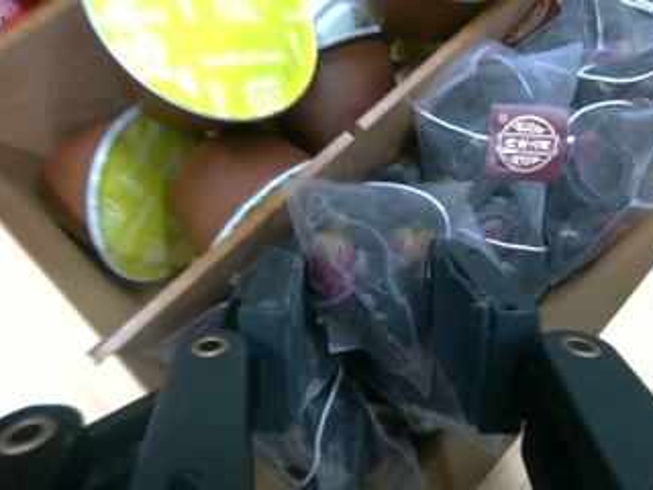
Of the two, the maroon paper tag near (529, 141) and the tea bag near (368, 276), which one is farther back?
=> the maroon paper tag
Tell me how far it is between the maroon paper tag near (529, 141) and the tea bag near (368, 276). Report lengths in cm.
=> around 6.5 cm
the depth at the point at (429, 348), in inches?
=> around 3.5 in
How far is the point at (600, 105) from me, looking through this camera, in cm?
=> around 12.0 cm
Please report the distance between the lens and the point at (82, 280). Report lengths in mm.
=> around 107 mm
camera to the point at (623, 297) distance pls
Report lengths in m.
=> around 0.095 m
